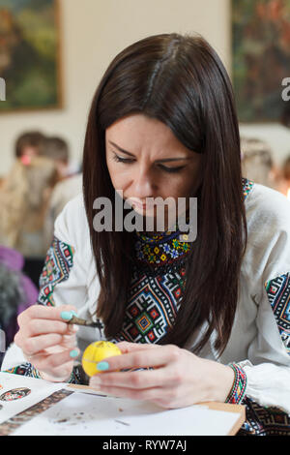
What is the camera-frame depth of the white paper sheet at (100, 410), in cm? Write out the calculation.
Opposite edges: (26, 422), (242, 422)
Real size across the line of sight ≈ 37.9 cm
Apparent size = 242 - 26 = 216 px
Focal length ≈ 550 px
Distance = focal length · real size / apparent size = 550 · 37.9 / 216 = 96.5 cm
